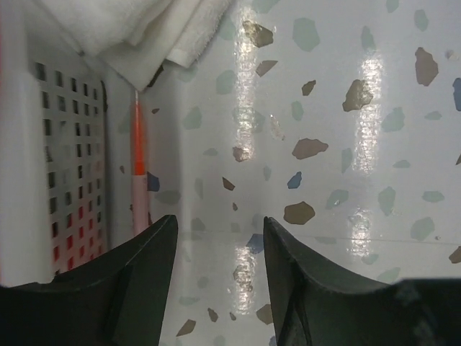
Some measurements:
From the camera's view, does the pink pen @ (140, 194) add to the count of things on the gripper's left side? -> yes
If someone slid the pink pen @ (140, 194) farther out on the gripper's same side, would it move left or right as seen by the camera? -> left
